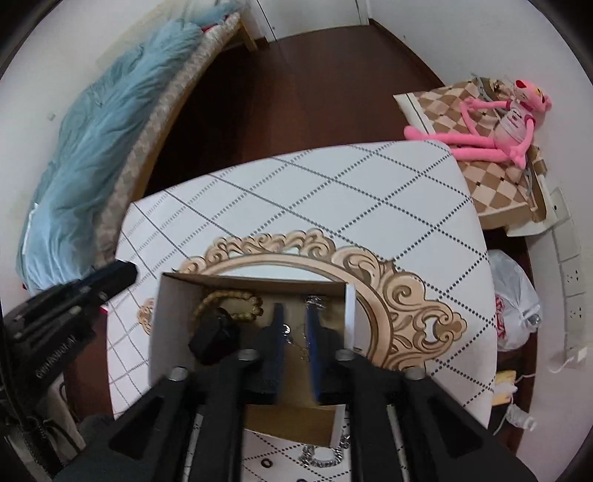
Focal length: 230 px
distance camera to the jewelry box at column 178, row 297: 21.8 centimetres
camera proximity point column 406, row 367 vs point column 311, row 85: Point column 406, row 367
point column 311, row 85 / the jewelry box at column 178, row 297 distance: 127.0 centimetres
